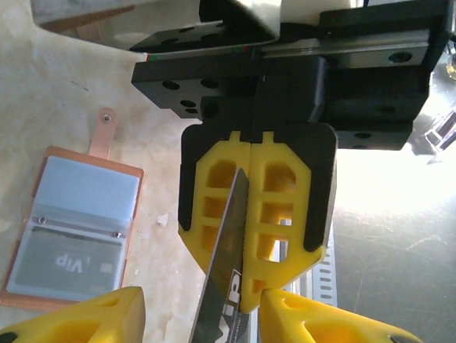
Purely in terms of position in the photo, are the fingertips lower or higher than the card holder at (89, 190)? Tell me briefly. In the photo, the fingertips appear lower than the card holder at (89, 190).
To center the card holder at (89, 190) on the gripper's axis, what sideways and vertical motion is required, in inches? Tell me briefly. It's 4.6 in left and 2.7 in down.
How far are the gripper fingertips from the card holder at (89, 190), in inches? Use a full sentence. The card holder at (89, 190) lies roughly 10.1 in from the fingertips.
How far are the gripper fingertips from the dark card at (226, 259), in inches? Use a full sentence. The dark card at (226, 259) lies roughly 0.6 in from the fingertips.
